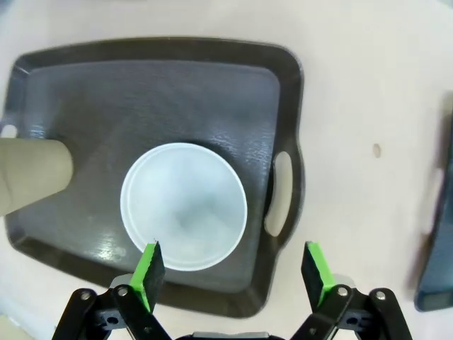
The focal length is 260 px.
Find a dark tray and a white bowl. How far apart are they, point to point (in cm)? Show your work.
Dark tray: at (115, 99), depth ≈ 26.5 cm
White bowl: at (182, 195), depth ≈ 25.6 cm
Difference across the image ≈ 13.5 cm
Depth difference = 26.5 − 25.6 = 0.9 cm
Distance = √(difference across the image² + depth difference²) = √(13.5² + 0.9²) = 13.5 cm
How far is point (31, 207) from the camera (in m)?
0.30
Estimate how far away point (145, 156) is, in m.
0.22
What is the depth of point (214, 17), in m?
0.25
